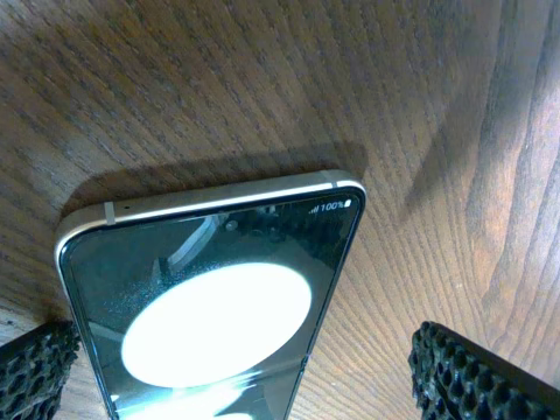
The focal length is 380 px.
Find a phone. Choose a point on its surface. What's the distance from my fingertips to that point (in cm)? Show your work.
Where the fingertips would meet: at (237, 344), depth: about 9.5 cm
Phone: at (200, 268), depth: about 8.9 cm
Forward = object depth - fingertip depth = 8.9 - 9.5 = -0.6 cm
Right of the fingertips: about -0.9 cm
Down from the fingertips: about -2.0 cm
Total distance = sqrt(forward^2 + right^2 + down^2) = sqrt((-0.6)^2 + (-0.9)^2 + (-2.0)^2) = 2.3 cm
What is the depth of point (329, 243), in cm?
10.1
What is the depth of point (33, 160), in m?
0.07
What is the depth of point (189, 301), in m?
0.10
